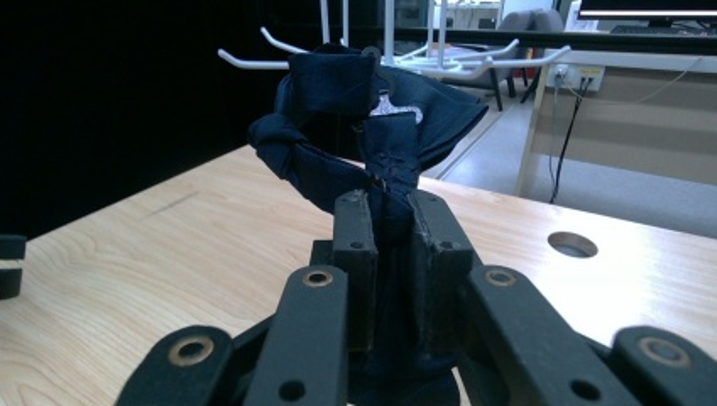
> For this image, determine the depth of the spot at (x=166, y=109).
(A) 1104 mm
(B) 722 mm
A
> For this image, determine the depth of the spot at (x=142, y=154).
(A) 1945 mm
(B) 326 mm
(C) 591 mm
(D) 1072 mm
D
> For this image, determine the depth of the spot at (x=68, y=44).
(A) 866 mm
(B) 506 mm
A
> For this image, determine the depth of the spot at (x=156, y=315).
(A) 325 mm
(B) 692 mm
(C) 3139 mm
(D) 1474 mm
A
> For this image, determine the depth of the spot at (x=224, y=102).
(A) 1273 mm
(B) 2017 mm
A
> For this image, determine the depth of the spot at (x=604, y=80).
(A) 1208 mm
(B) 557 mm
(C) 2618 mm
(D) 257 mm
A
